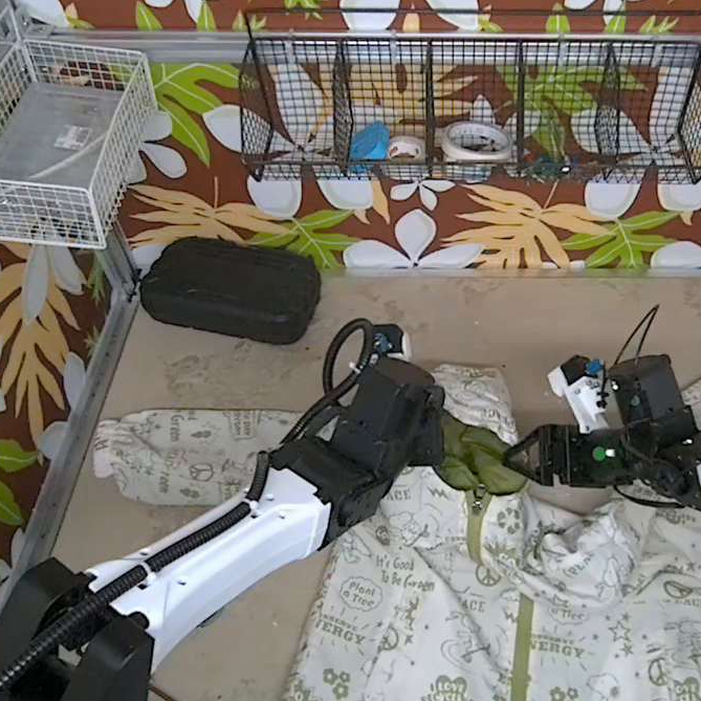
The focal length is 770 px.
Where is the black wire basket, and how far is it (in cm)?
(396, 96), 99.7 cm
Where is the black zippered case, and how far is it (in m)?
(204, 285), 1.144 m
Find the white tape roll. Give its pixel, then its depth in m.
(464, 140), 1.004 m
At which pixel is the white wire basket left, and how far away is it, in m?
(42, 140), 0.879 m
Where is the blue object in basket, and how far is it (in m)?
(370, 144), 0.947 m
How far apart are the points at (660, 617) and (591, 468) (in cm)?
20.4
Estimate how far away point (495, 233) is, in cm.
122.6
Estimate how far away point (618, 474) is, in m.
0.815
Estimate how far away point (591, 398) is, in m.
0.869
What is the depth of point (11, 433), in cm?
97.0
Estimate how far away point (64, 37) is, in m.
0.943
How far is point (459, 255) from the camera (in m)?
1.254
